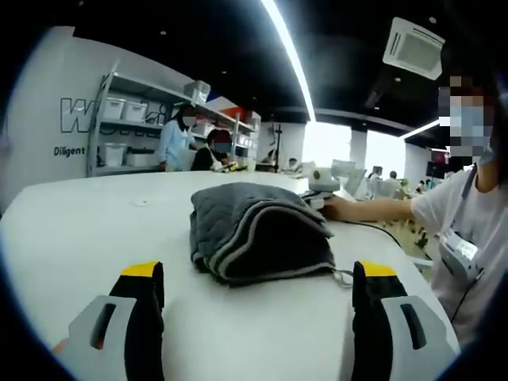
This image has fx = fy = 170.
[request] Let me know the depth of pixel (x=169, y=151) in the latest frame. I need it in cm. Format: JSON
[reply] {"answer_cm": 177}
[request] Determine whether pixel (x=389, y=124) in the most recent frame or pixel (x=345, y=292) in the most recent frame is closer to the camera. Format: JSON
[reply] {"answer": "pixel (x=345, y=292) in the most recent frame"}
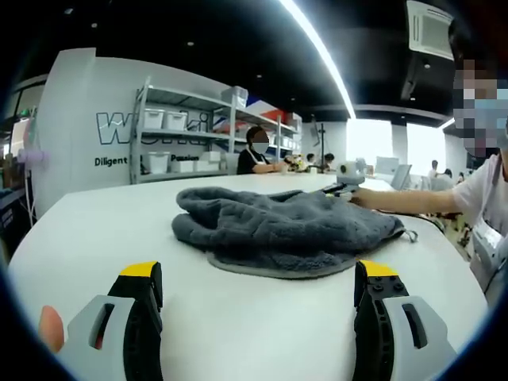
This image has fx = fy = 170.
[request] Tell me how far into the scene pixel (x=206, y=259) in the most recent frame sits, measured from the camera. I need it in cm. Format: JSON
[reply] {"answer_cm": 18}
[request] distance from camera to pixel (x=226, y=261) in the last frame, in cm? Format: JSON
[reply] {"answer_cm": 18}
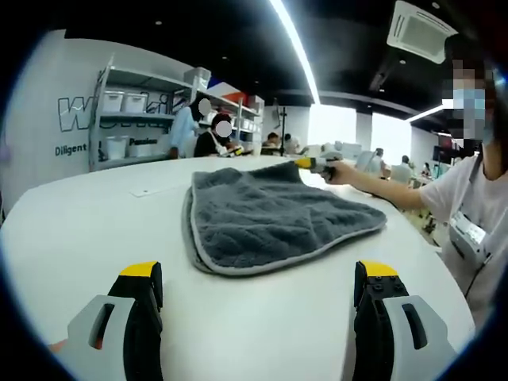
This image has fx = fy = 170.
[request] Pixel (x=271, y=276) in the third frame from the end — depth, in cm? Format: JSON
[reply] {"answer_cm": 17}
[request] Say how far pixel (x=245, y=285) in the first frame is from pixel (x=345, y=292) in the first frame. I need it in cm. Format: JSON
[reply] {"answer_cm": 11}
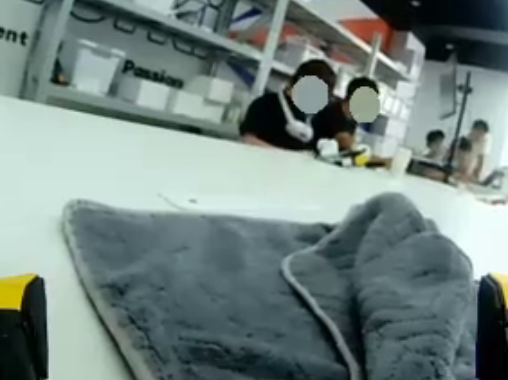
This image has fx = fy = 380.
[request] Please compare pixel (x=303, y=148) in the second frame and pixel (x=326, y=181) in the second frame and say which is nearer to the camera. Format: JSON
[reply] {"answer": "pixel (x=326, y=181) in the second frame"}
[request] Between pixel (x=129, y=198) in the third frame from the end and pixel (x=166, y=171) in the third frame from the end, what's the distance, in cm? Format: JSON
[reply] {"answer_cm": 181}
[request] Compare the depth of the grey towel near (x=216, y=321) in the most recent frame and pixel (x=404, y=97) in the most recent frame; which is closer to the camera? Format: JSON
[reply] {"answer": "grey towel near (x=216, y=321) in the most recent frame"}
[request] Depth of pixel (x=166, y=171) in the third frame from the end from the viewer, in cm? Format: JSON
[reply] {"answer_cm": 204}
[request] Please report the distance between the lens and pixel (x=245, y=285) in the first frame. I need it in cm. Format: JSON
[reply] {"answer_cm": 15}
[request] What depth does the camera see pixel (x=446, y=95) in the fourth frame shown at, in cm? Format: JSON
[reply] {"answer_cm": 234}
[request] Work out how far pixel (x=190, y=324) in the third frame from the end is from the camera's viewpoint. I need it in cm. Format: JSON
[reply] {"answer_cm": 9}
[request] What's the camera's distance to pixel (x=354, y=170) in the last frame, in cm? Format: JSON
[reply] {"answer_cm": 143}
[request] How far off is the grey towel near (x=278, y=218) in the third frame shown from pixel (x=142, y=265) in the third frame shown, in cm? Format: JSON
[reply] {"answer_cm": 16}
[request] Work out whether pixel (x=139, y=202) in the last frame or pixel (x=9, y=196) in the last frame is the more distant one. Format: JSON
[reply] {"answer": "pixel (x=139, y=202) in the last frame"}
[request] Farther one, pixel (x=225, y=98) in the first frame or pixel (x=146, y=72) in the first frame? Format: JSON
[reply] {"answer": "pixel (x=225, y=98) in the first frame"}
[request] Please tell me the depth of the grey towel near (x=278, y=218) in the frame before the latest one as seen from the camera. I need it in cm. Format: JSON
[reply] {"answer_cm": 21}
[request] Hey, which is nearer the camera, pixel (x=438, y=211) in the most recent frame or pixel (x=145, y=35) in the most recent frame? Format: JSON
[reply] {"answer": "pixel (x=438, y=211) in the most recent frame"}
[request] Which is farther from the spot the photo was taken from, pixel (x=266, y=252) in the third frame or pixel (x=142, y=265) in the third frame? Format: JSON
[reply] {"answer": "pixel (x=266, y=252) in the third frame"}
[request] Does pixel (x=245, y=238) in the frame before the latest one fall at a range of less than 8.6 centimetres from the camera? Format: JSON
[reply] {"answer": false}
